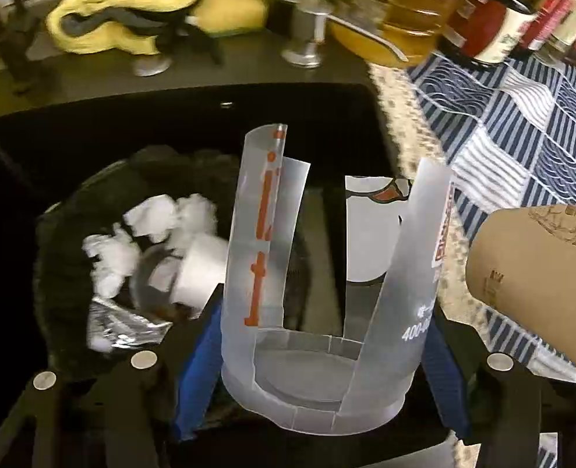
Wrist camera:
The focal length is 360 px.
From where the camera stands, is point x=57, y=320 or point x=538, y=270 closer?
=> point x=538, y=270
Distance of point x=347, y=138 from the lens? Report lengths in mm. Digits only.
=> 317
I'm trying to tell which is farther from the camera, point x=110, y=121 or point x=486, y=237.
=> point x=110, y=121
distance from camera to point x=531, y=74? Report lengths in mm. Digits only.
=> 342
How far is point x=327, y=86 from where the picture was taken? Report lengths in mm. Digits only.
=> 296
How far from point x=486, y=237 is point x=347, y=138? Report lengths in mm. Digits only.
=> 195
how far is it point x=110, y=121 to point x=57, y=320
Report lengths in mm. Digits only.
=> 187
